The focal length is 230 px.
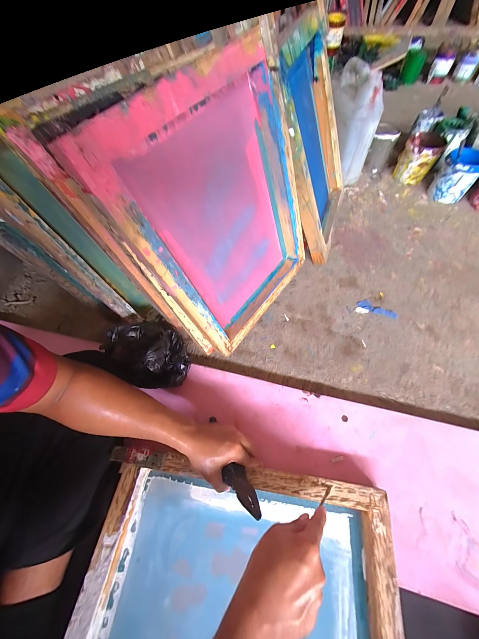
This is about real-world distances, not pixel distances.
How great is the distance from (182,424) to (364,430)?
36.3 centimetres

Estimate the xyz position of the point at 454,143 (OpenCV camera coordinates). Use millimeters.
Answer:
(750, -614, 810)

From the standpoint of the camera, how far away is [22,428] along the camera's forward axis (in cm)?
38.8

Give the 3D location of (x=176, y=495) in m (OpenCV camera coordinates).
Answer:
(-0.120, 0.336, 0.442)

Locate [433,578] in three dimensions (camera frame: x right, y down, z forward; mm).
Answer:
(307, 409, 366)

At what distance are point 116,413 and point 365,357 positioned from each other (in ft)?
1.818

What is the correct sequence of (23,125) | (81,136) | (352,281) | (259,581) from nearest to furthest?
(81,136) → (259,581) → (23,125) → (352,281)

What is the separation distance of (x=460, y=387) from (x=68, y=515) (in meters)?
0.819

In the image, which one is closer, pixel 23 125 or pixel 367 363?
pixel 23 125

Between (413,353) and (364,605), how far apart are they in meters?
0.477

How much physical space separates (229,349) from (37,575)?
47.9 cm

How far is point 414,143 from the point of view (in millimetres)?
787

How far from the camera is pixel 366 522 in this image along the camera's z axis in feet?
1.262

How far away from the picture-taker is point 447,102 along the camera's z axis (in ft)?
3.793

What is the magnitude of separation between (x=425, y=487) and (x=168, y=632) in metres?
0.485

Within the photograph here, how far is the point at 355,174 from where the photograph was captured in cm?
83.4

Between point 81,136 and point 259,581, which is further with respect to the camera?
point 259,581

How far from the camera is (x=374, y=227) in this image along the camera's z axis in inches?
30.98

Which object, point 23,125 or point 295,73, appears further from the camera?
point 295,73

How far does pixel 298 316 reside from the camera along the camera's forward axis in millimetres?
640

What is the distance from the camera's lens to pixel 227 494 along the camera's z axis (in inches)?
17.38

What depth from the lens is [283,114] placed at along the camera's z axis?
0.416 metres

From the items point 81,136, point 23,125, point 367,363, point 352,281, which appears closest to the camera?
point 81,136
